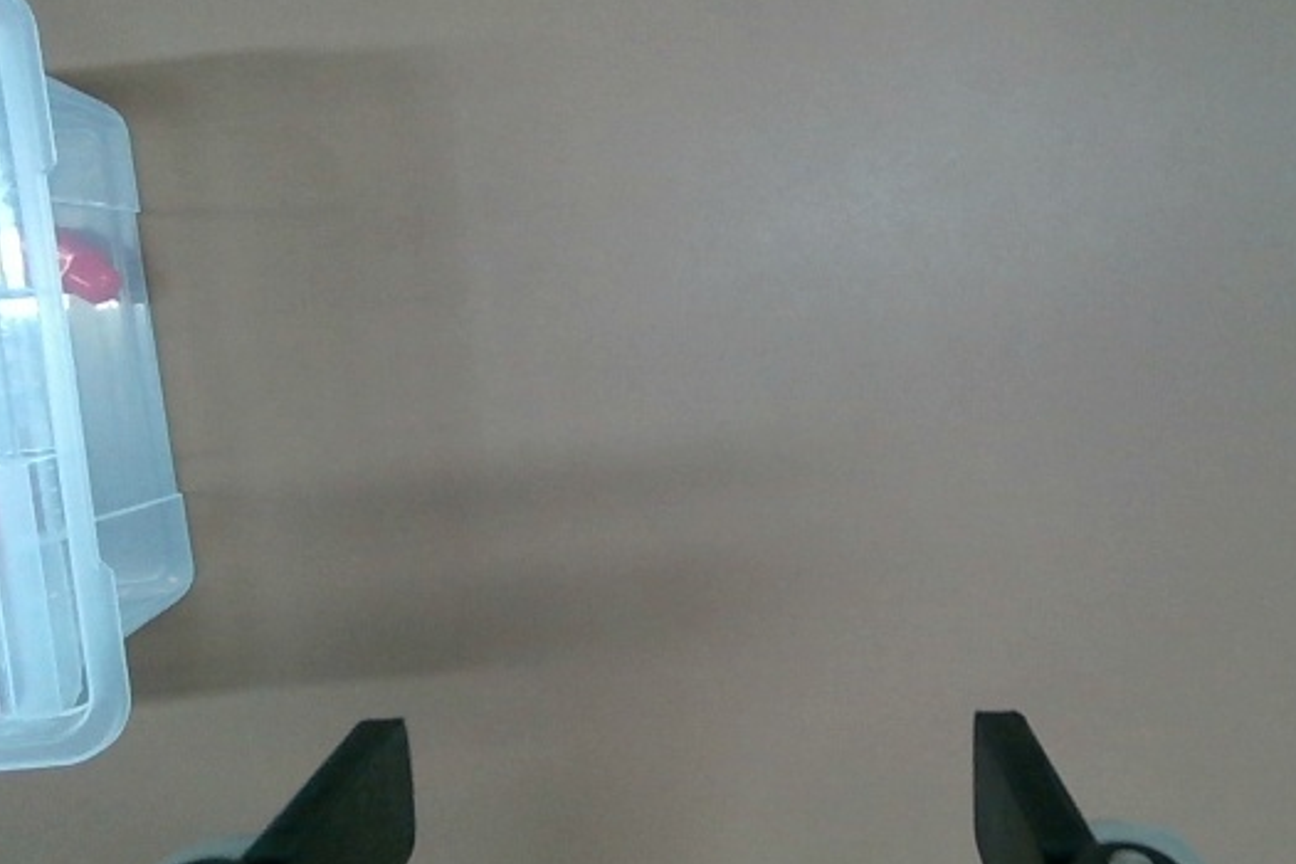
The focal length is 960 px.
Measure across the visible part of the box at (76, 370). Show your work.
Real size ≈ 39.5 cm
Opposite edges: (76, 92), (76, 761)
Apparent size = 761 − 92 = 669 px
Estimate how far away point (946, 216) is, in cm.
63.0
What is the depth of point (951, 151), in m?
0.626
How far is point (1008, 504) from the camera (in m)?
0.648
